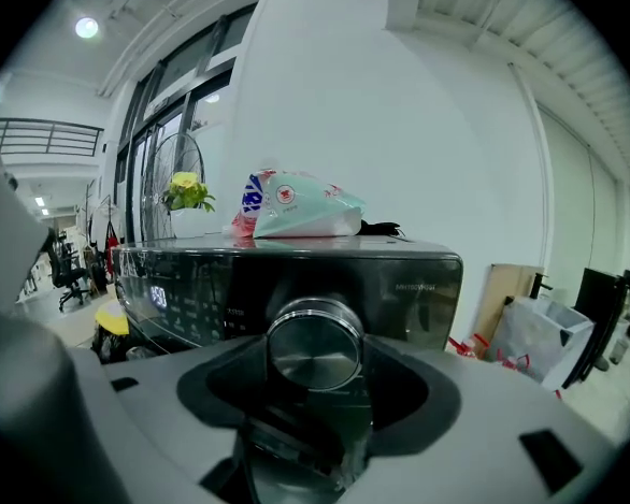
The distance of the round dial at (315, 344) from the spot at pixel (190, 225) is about 39 centimeters.
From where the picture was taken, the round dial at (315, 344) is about 9 centimeters away.
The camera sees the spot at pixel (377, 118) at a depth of 70 centimeters.
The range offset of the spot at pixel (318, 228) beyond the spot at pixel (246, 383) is 16 centimeters.
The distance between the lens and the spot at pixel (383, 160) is 74 centimeters.
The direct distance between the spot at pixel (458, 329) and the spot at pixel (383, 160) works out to 103 centimeters.
